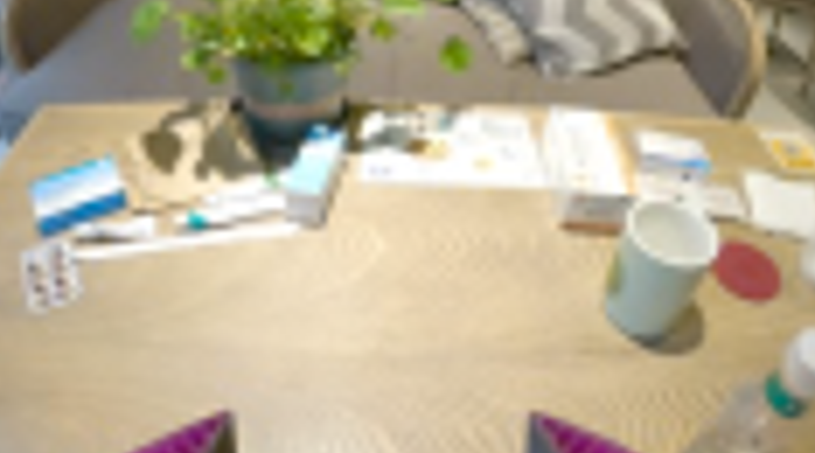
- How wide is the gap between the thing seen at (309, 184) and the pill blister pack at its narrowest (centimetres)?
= 21
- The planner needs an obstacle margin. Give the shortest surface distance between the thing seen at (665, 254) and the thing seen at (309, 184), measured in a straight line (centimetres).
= 27
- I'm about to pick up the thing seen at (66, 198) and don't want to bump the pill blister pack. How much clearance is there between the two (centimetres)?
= 2
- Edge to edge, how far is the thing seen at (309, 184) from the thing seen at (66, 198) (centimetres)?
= 18
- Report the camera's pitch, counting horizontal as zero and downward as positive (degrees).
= 43
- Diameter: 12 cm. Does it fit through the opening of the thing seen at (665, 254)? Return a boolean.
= False
